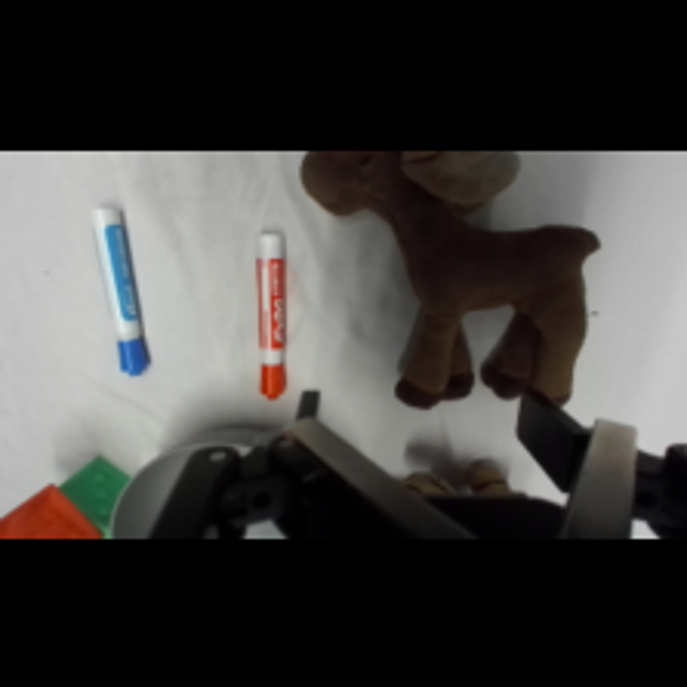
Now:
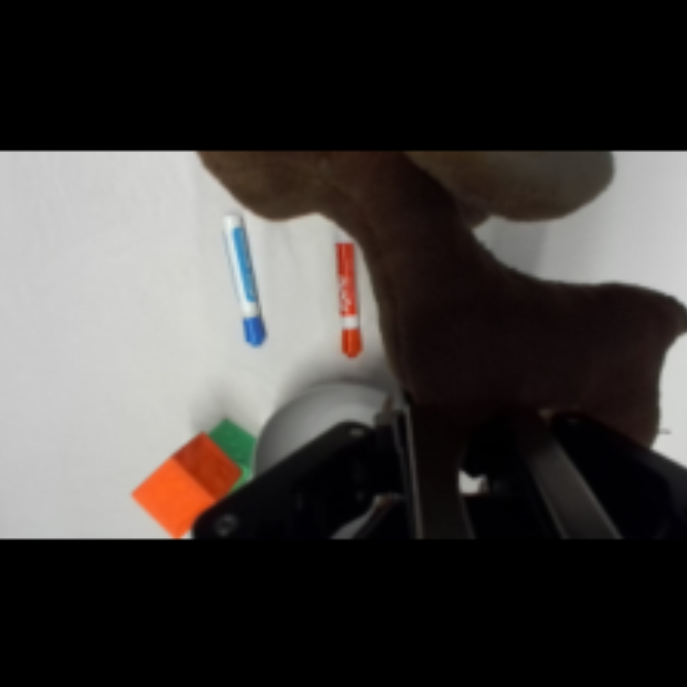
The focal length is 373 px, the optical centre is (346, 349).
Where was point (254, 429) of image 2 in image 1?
[134, 472]
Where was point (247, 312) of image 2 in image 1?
[124, 333]
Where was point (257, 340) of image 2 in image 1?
[135, 368]
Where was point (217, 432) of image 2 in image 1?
[81, 477]
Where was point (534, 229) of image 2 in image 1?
hidden
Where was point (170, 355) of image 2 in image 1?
[27, 376]
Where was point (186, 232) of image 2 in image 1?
[46, 222]
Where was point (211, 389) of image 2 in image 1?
[80, 421]
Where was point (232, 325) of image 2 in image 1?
[106, 346]
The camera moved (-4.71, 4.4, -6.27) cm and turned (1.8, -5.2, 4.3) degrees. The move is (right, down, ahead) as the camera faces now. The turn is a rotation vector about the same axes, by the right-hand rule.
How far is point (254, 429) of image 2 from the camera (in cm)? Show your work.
In image 1: (134, 472)
Lens distortion: small
Corrected for the turn = (134, 472) rotated by (-1.8, 5.2, -4.3) degrees = (184, 493)
Disparity in x = 184 - 254 = -70 px
Pixels from centre = 184 - 346 = -162 px
Depth = (focal length * move right - pixels from centre * move ahead) / disparity = (373 * (-4.71) - (-162) * (-6.27)) / (-70) = (-1756.83 - 1015.74) / (-70) = -2772.57 / (-70) = 39.6 cm
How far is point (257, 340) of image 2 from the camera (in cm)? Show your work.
In image 1: (135, 368)
Lens distortion: small
Corrected for the turn = (135, 368) rotated by (-1.8, 5.2, -4.3) degrees = (179, 393)
Disparity in x = 179 - 257 = -78 px
Pixels from centre = 179 - 346 = -167 px
Depth = (focal length * move right - pixels from centre * move ahead) / disparity = (373 * (-4.71) - (-167) * (-6.27)) / (-78) = (-1756.83 - 1047.09) / (-78) = -2803.92 / (-78) = 35.9 cm
